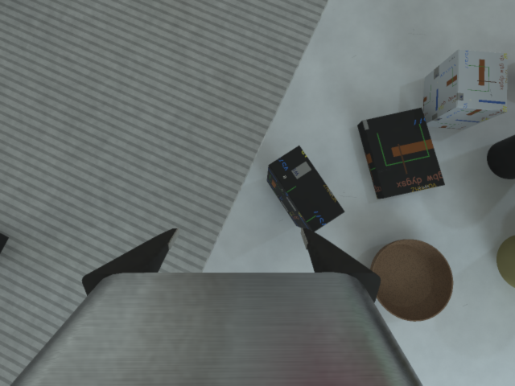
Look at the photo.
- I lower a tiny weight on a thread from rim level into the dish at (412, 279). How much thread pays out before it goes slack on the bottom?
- 0.018 meters
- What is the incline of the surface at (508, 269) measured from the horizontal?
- 84 degrees
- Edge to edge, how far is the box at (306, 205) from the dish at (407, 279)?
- 0.081 meters
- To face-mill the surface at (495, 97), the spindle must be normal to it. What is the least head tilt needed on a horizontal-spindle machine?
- 90 degrees
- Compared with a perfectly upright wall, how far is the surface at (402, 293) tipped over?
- 90 degrees
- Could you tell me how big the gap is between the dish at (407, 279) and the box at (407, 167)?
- 0.051 meters
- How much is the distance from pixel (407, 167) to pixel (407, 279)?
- 0.137 meters
